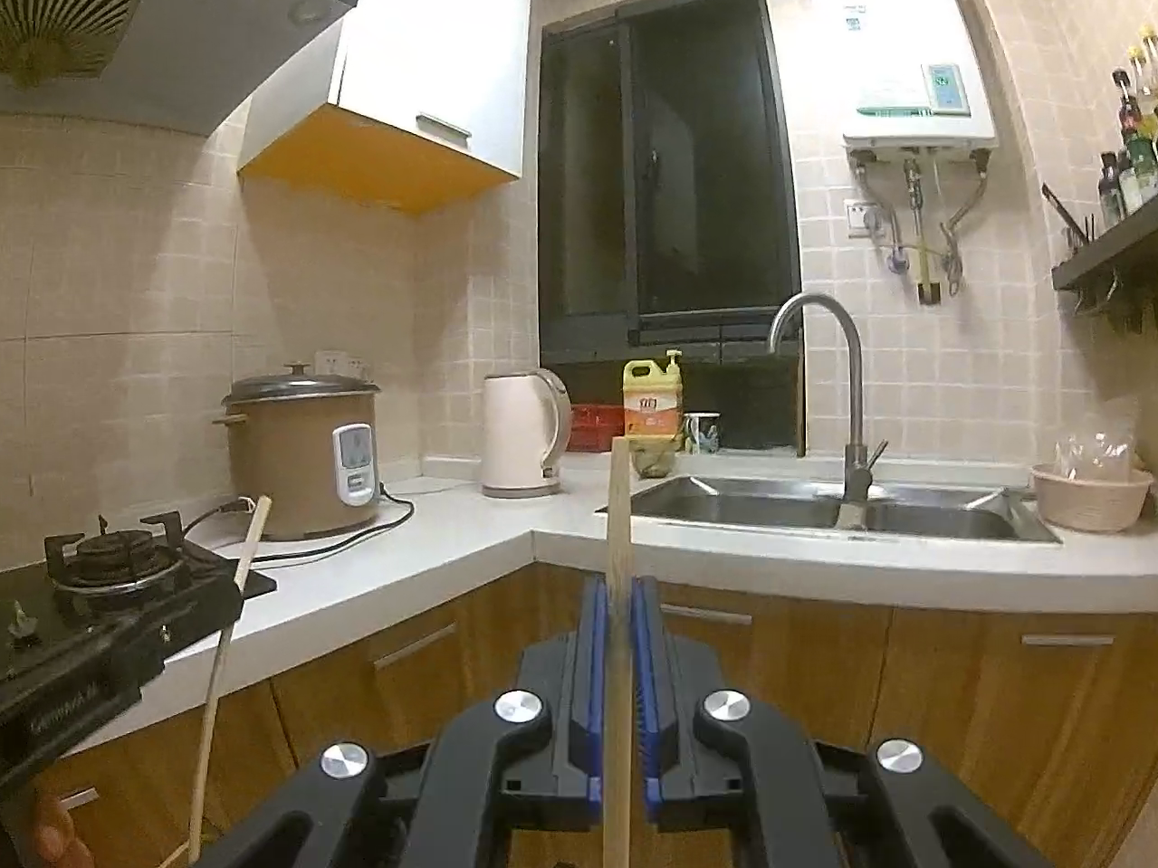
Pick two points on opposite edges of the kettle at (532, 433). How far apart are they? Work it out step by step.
Actual size ≈ 17.5 cm
Edges: (482, 432), (571, 435)
Size in pixels = √((571 - 482)² + (435 - 432)²) = 89 px
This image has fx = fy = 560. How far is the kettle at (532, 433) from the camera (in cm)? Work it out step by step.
Depth = focal length · actual size / size in pixels = 560 · 17.5 / 89 = 110.1 cm
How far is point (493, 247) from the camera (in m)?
1.294
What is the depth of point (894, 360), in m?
1.083
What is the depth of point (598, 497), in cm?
104.6
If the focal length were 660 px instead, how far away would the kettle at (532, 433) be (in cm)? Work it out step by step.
Depth = focal length · actual size / size in pixels = 660 · 17.5 / 89 = 129.8 cm
